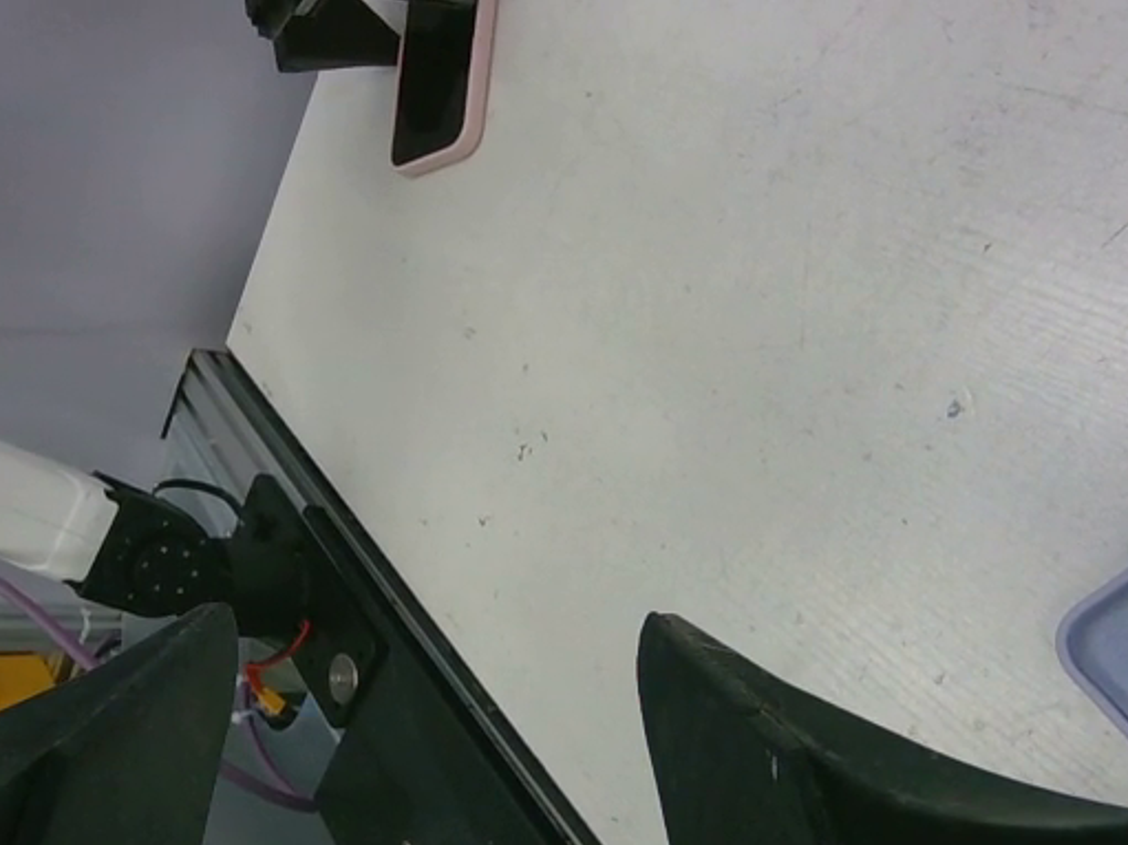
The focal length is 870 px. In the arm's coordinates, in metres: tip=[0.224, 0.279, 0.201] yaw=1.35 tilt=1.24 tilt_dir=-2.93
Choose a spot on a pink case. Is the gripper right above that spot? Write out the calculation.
Pink case: pixel (482, 65)
Where the gripper would land: (933, 648)
Gap right in the image ≈ -0.204 m
Gap up in the image ≈ 0.321 m
Image right, in the arm's axes = (cos(yaw), sin(yaw)) = (cos(1.35), sin(1.35)) = (0.219, 0.976)
Image up, in the arm's axes = (-sin(yaw), cos(yaw)) = (-0.976, 0.219)
Move = gap right * image right + gap up * image up = -0.204 * (0.219, 0.976) + 0.321 * (-0.976, 0.219) = (-0.358, -0.129) m
Target = tip + move = (0.224, 0.279) + (-0.358, -0.129) = (-0.134, 0.150) m
Distance to move = sqrt((-0.358)^2 + (-0.129)^2) = 0.381 m
Lined up (within 0.02 m)? 0.381 >= 0.02, so no
